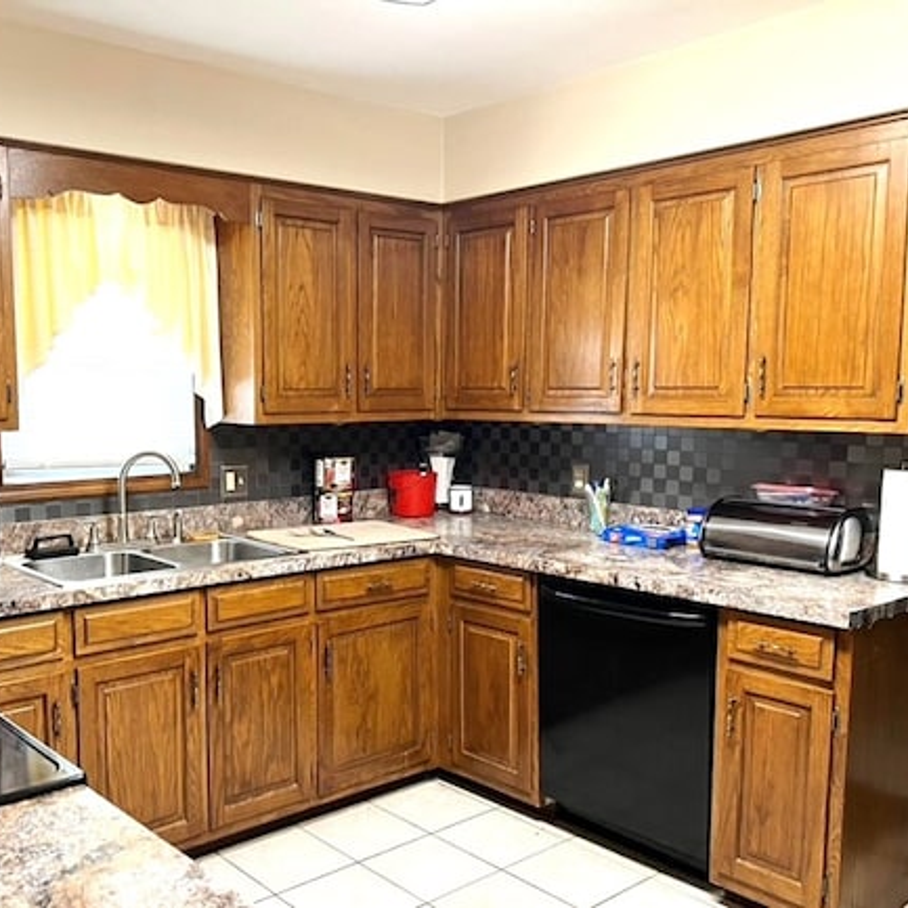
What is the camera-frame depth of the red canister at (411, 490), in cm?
392.4
